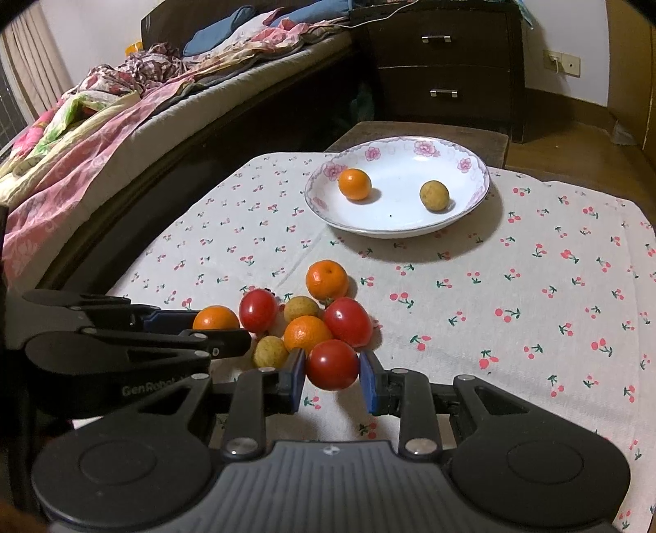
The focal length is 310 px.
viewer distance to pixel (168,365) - 0.109 m
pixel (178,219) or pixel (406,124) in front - pixel (178,219)
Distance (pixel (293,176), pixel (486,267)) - 0.286 m
